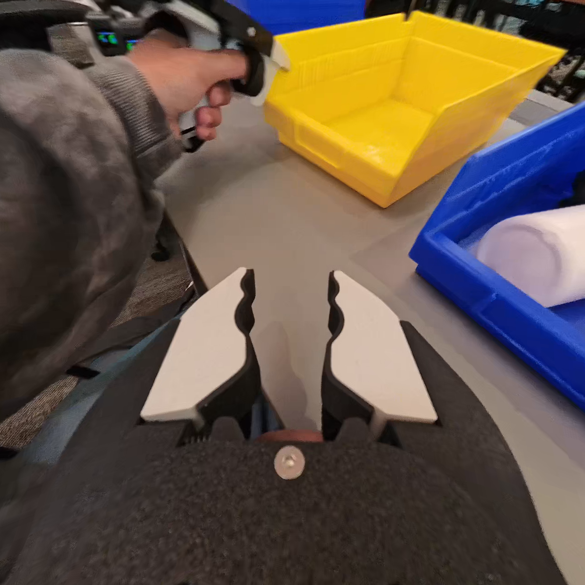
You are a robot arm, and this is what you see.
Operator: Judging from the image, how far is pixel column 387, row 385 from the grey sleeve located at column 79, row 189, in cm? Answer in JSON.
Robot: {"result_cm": 20.8}
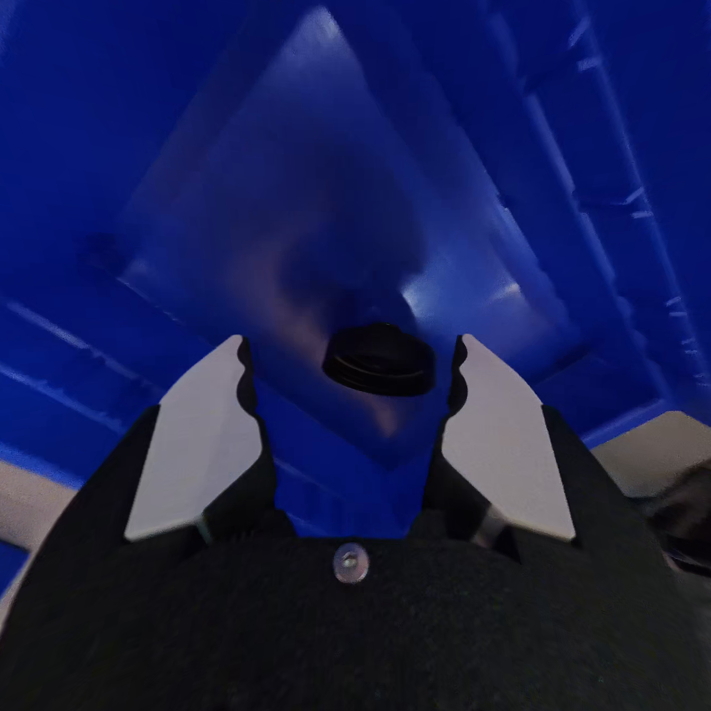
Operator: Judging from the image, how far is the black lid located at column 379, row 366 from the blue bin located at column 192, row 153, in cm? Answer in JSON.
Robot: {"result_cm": 13.8}
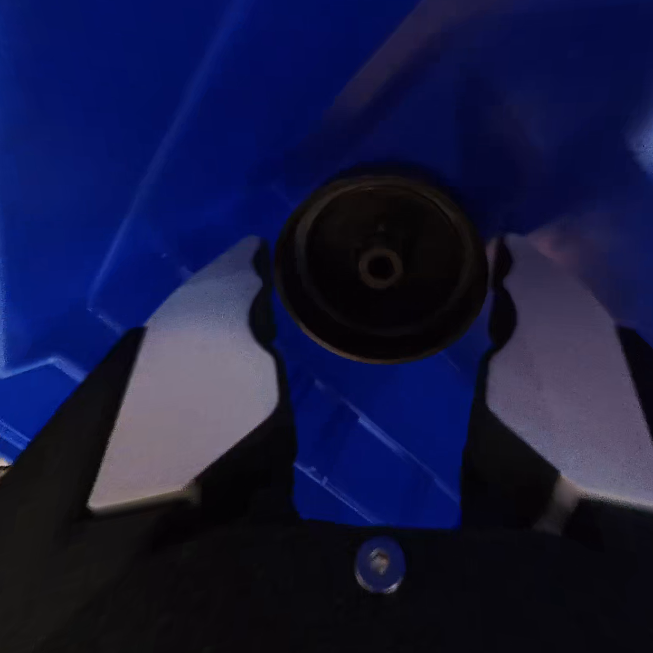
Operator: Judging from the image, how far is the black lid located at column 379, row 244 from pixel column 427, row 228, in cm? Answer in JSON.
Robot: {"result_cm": 1.6}
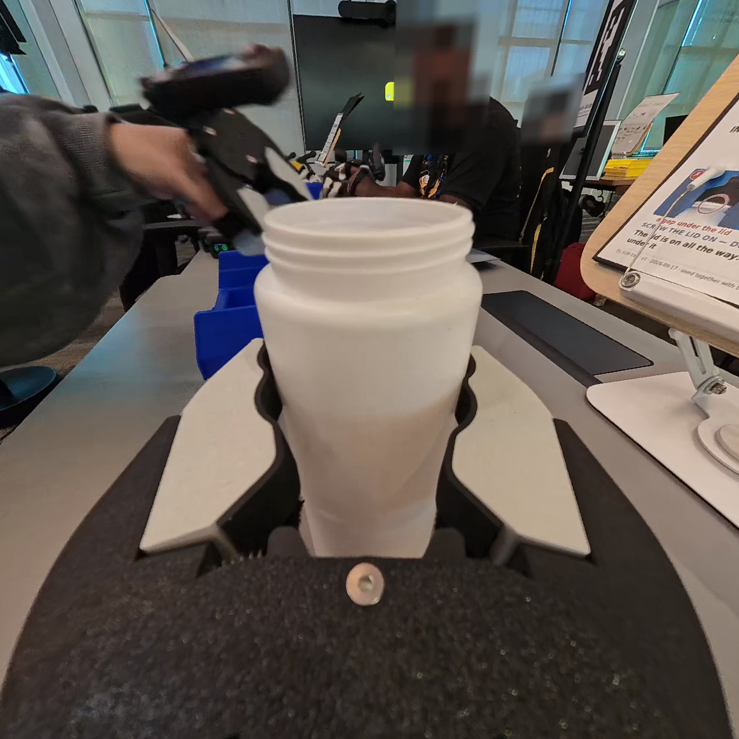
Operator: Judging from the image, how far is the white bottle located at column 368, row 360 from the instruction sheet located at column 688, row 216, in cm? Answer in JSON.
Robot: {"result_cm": 29.8}
